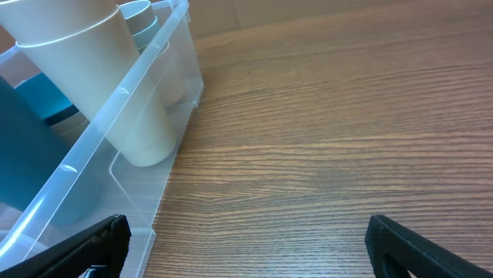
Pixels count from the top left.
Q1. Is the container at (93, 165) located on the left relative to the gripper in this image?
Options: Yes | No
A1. Yes

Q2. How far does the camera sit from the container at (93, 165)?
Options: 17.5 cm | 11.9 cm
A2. 17.5 cm

